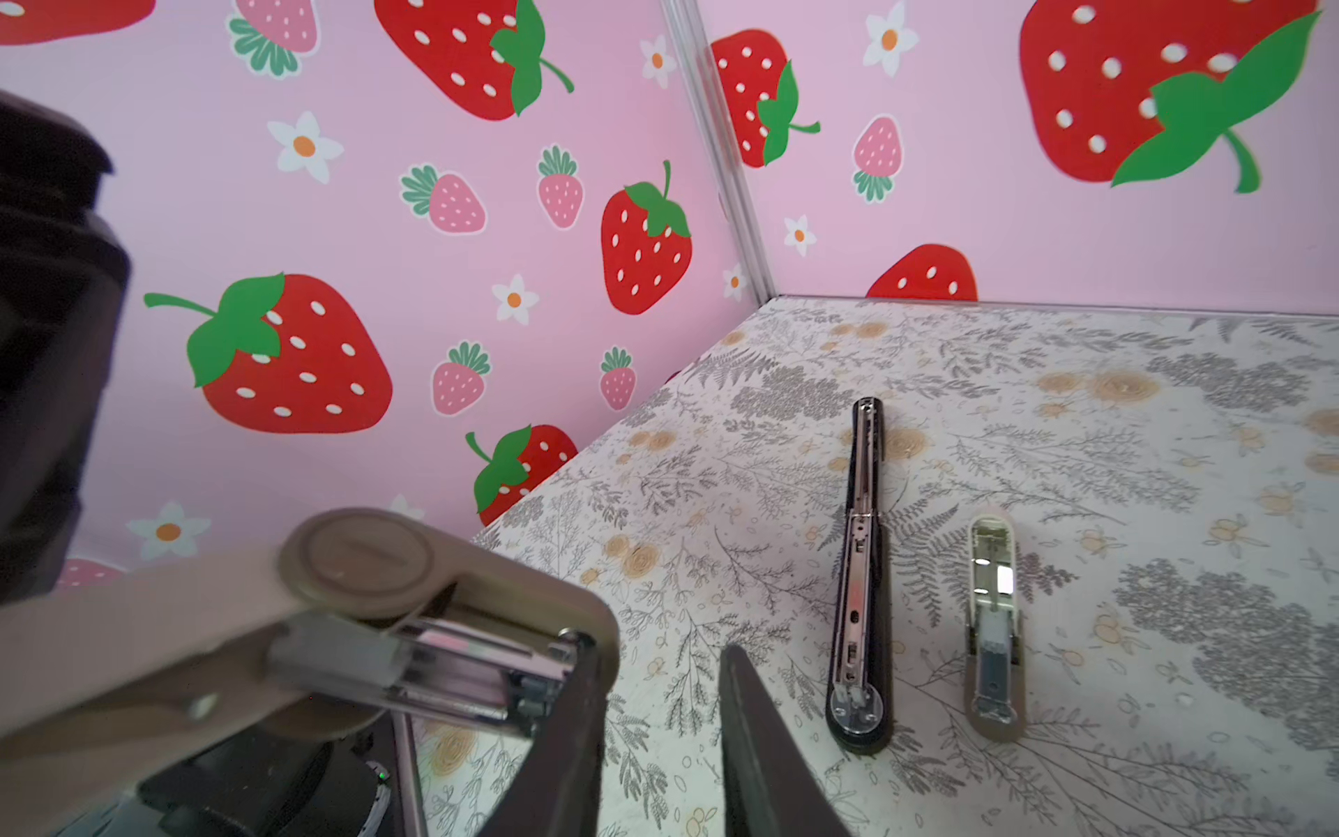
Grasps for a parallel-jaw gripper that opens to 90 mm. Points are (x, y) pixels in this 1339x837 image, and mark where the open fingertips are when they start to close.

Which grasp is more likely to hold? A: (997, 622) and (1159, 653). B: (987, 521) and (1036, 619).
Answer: B

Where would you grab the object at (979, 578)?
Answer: [[932, 638], [1063, 659]]

